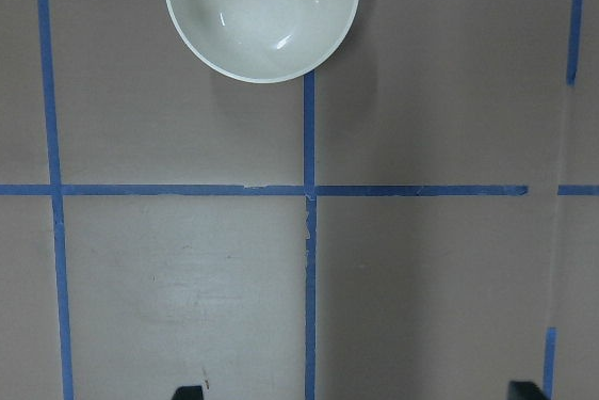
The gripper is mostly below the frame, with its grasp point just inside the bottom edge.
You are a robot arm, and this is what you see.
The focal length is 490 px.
Ignoring left-right and up-down, how far ahead of the fingers along the gripper's pointing direction is the bowl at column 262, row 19 (centimetres)?
31.0
For the bowl, what's the left/right correction for the gripper (centimetres)? Use signs: + is right.
-6.1
Measure how far the bowl sits above or below the gripper's centerline in the wrist view. Report lengths in centimetres. Use signs: + is down.
-20.1
